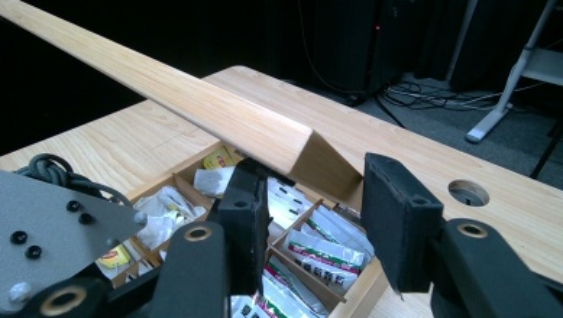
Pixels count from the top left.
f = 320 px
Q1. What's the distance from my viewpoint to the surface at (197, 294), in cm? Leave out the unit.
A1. 5.3

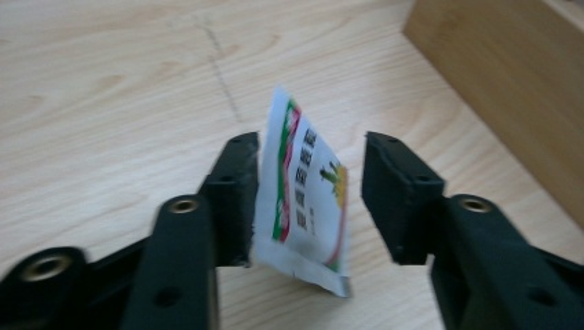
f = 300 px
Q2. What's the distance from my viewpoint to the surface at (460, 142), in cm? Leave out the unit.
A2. 19.4

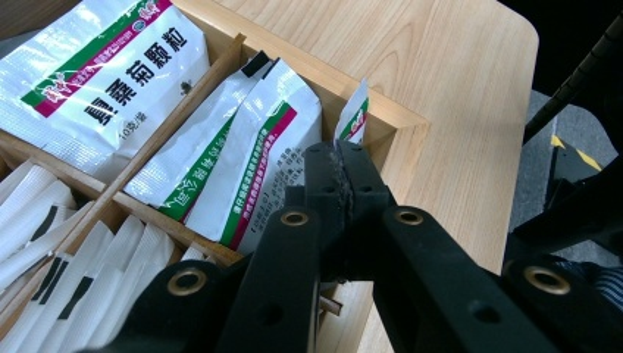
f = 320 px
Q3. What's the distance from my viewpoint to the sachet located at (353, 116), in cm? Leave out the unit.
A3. 10.7

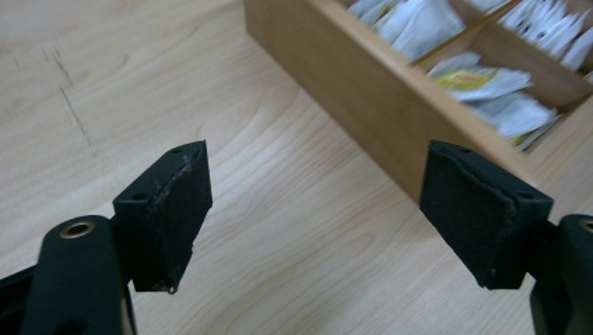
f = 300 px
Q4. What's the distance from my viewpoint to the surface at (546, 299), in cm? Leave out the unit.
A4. 6.3

